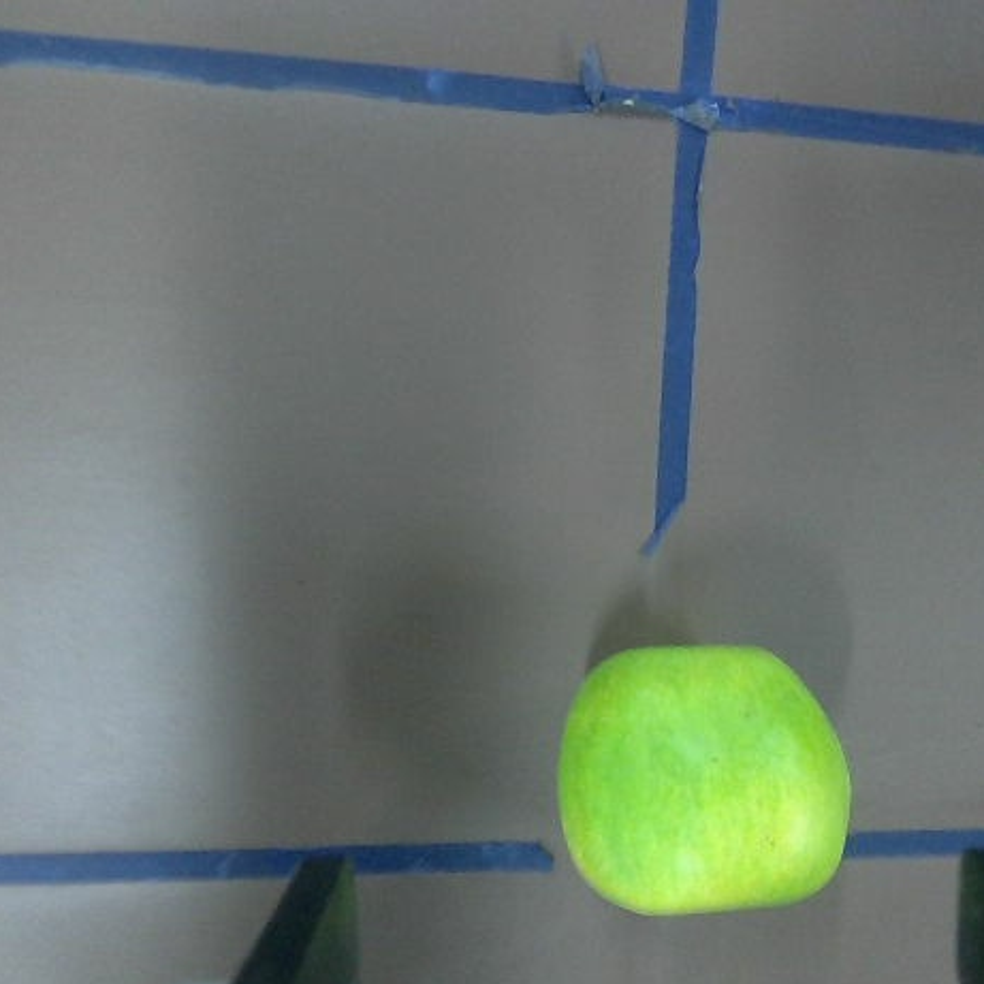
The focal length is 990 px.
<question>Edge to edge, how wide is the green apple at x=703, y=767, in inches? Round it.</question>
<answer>I'd estimate 3 inches.</answer>
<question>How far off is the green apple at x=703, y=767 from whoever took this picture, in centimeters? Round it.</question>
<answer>Estimated at 26 centimeters.</answer>
